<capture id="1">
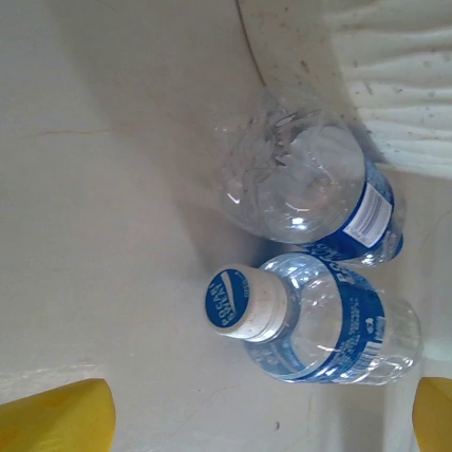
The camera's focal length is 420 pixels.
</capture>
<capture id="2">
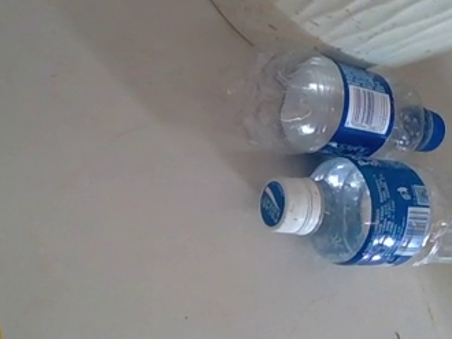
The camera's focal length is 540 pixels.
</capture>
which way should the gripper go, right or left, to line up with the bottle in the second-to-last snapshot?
Right

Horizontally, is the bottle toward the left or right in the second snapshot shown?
Right

